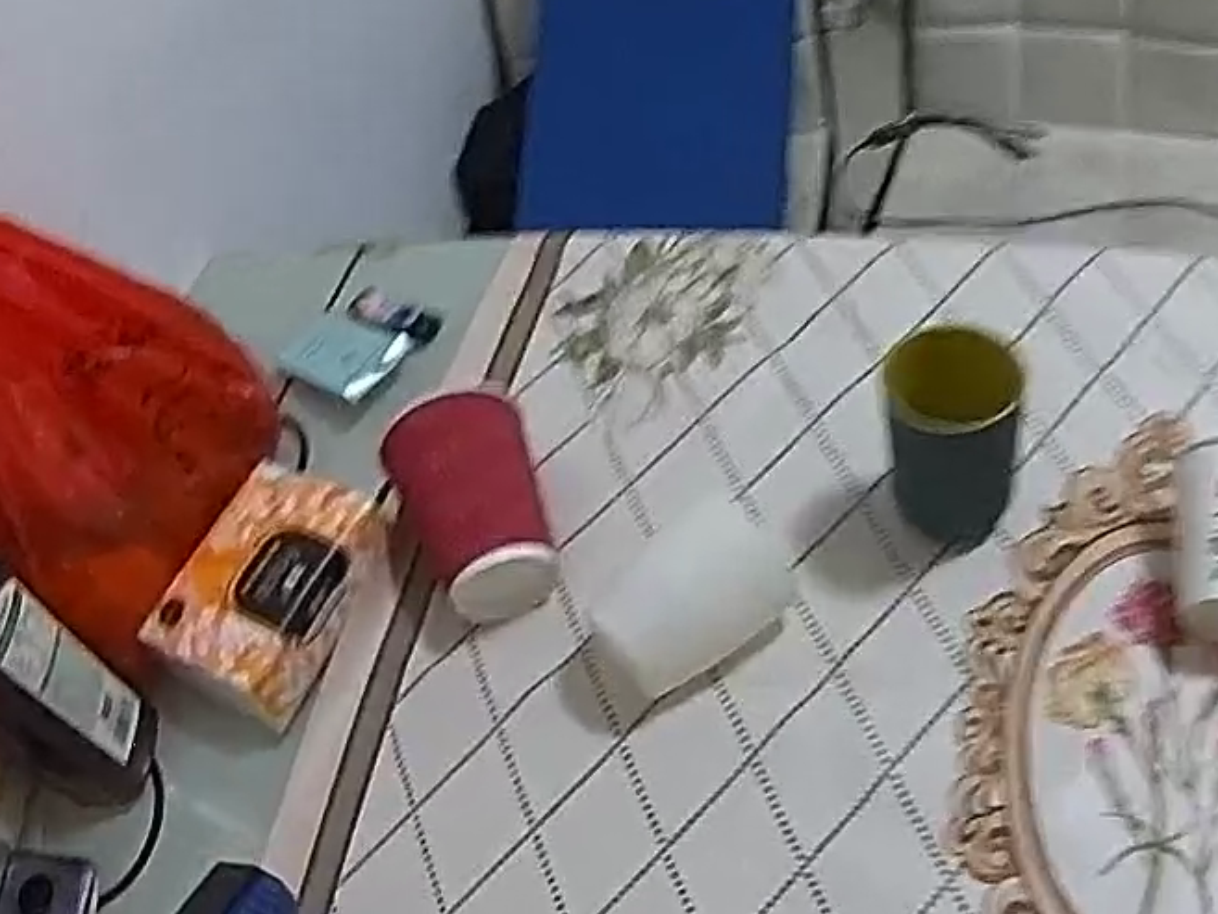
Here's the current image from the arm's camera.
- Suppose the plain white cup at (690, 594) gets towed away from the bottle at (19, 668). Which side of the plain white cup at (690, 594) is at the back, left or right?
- left
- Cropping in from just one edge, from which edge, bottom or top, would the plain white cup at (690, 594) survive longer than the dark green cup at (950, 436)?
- top
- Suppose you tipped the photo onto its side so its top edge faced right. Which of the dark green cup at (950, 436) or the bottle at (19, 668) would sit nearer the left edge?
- the bottle
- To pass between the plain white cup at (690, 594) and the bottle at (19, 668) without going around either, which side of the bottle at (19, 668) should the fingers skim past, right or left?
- right
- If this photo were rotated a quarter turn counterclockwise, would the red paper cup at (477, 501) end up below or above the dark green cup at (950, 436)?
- below
